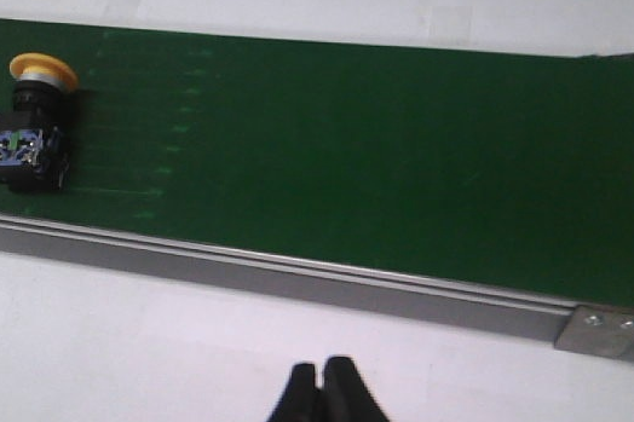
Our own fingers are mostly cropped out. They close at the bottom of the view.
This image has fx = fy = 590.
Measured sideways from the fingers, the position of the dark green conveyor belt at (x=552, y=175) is 11.9 cm right.
